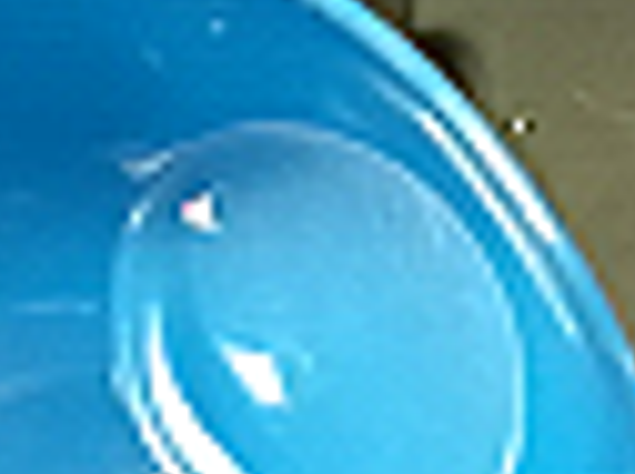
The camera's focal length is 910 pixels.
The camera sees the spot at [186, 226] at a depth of 7.7 in.
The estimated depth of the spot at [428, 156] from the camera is 6.1 in.
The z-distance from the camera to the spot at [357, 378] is 7.1 in.
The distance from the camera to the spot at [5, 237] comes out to 7.9 in.
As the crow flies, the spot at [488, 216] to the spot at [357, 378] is 1.8 in.
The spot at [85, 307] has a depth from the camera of 8.2 in.
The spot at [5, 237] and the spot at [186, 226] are 1.4 in apart.
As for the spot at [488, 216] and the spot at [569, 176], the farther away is the spot at [569, 176].
